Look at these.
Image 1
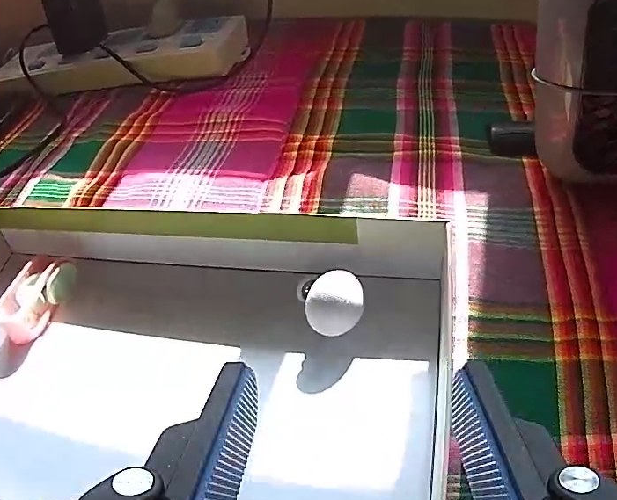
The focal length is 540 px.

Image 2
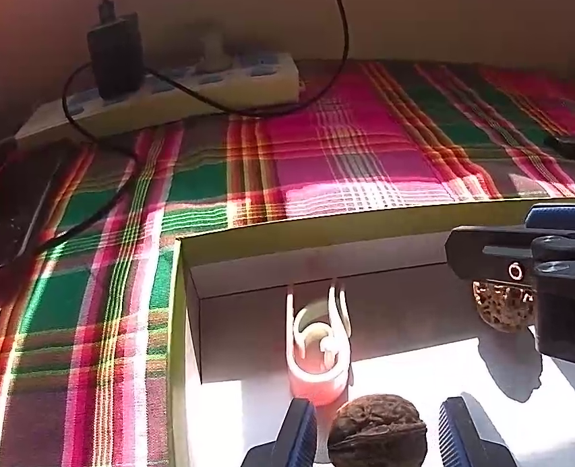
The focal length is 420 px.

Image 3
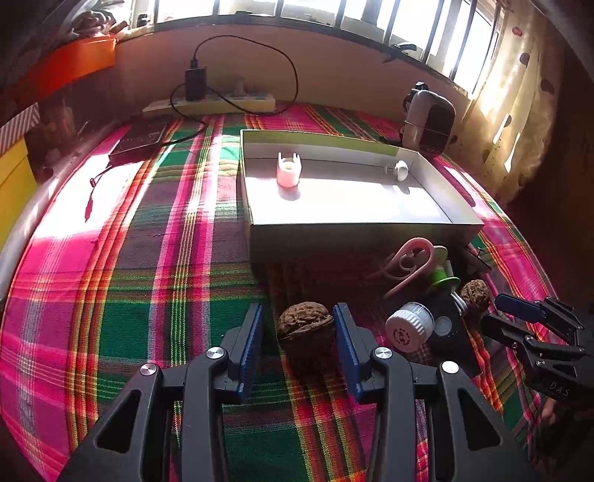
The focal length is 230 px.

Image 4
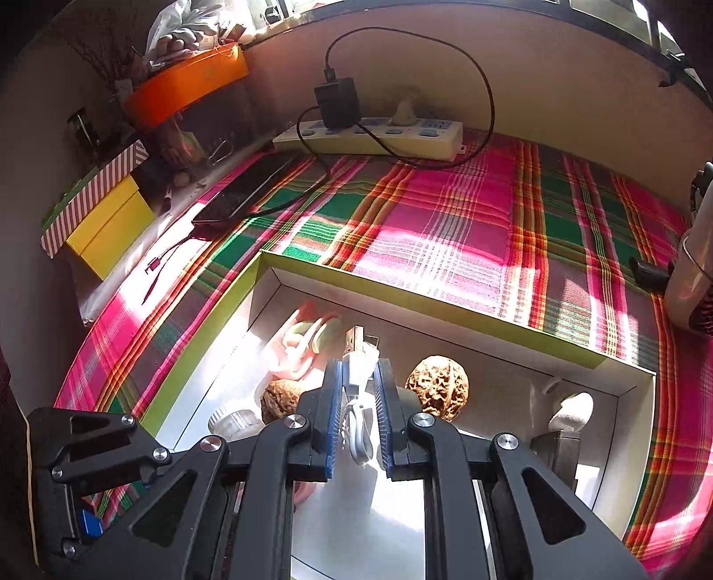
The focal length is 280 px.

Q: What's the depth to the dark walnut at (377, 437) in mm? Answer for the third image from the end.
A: 103 mm
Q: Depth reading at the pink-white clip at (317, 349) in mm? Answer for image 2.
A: 135 mm
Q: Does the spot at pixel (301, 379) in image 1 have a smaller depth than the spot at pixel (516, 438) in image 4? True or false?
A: false
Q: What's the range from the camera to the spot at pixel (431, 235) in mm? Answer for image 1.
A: 217 mm
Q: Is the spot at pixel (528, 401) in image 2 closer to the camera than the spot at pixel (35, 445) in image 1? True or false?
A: true
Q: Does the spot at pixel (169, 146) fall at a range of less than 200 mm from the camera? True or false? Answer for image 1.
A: false
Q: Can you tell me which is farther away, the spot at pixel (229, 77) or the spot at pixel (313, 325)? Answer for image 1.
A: the spot at pixel (229, 77)
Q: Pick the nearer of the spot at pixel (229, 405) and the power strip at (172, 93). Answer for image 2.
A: the spot at pixel (229, 405)
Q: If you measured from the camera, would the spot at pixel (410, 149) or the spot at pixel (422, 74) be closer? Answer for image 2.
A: the spot at pixel (410, 149)
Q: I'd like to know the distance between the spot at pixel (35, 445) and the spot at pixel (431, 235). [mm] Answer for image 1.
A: 188 mm
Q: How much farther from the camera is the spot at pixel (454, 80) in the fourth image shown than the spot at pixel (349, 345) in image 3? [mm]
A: 177 mm
